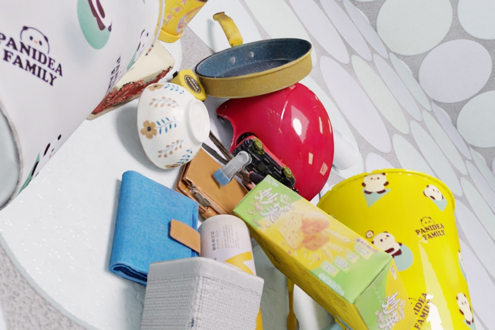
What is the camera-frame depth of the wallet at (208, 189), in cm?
74.1
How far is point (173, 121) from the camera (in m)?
0.661
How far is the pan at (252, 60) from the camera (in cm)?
95.4
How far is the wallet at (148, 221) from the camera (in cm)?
60.0
